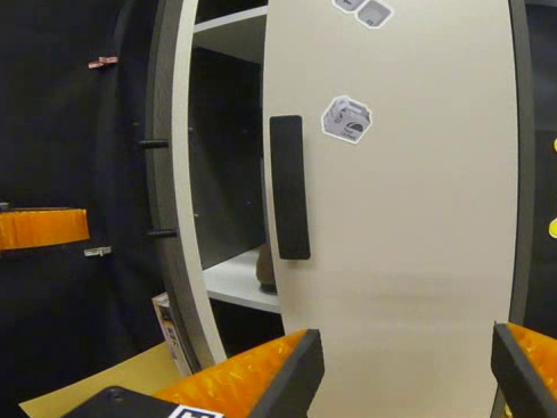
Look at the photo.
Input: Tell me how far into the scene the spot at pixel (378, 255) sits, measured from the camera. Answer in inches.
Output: 13 in
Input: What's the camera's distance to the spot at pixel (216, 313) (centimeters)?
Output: 67 cm
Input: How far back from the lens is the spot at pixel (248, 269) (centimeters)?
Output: 64 cm
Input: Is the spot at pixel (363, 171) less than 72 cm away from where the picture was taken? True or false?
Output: true
